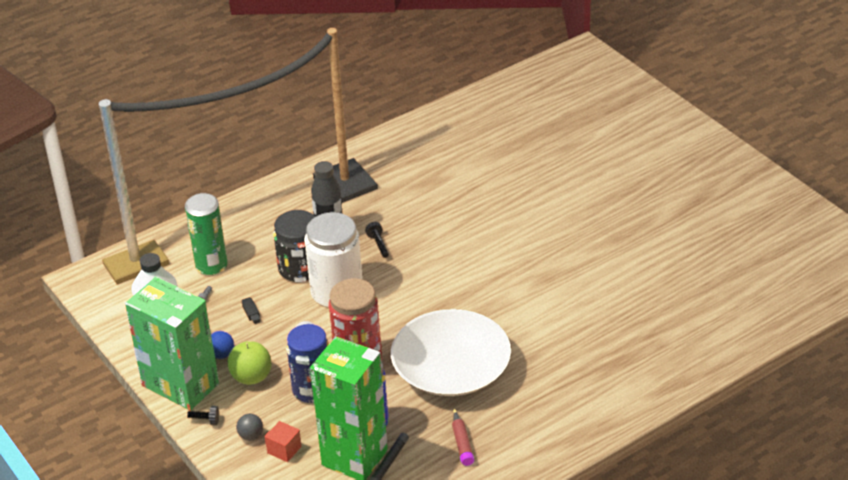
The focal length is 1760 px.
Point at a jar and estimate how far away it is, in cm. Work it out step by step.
Position in the image: (331, 253)
Endpoints: (308, 262), (360, 256)
Span in pixels = √((360 − 308)² + (262 − 256)²) = 52 px
Actual span ≈ 8.0 cm
Depth = focal length × actual span / span in pixels = 1760 × 8.0 / 52 = 270.8 cm
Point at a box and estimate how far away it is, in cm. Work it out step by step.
Position in the image: (172, 343)
Endpoints: (160, 279), (186, 408)
Span in pixels = √((186 − 160)² + (408 − 279)²) = 132 px
Actual span ≈ 19.8 cm
Depth = focal length × actual span / span in pixels = 1760 × 19.8 / 132 = 264.0 cm
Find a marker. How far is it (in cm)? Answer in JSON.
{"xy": [462, 440], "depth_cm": 251.3}
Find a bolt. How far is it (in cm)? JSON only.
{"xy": [206, 415], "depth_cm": 257.1}
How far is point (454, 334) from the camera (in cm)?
268.6
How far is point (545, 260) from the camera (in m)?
2.83
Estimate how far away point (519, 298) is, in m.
2.76
